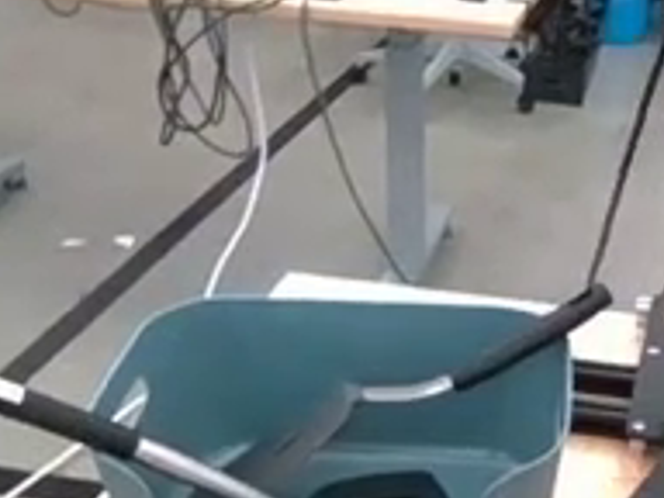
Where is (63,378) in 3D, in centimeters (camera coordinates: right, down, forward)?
(-53.0, 27.3, 255.3)

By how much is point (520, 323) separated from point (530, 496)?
145 mm

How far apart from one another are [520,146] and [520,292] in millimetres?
931

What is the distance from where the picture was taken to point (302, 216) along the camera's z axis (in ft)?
10.333

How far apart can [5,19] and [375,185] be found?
2.031 m

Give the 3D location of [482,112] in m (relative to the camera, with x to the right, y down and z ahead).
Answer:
(0.509, -0.460, 3.790)

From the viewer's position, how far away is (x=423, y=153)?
265.6cm

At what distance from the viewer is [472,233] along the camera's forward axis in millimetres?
3024

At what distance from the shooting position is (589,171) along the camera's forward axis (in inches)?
132.84

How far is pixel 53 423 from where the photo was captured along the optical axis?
0.643 m

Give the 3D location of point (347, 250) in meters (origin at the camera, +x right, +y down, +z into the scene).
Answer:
(0.053, 0.005, 2.977)

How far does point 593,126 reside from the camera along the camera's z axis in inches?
145.26

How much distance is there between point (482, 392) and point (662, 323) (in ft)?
0.682

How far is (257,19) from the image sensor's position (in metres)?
2.221

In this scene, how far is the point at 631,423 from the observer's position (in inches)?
31.66

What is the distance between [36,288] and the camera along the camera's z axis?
2.900m
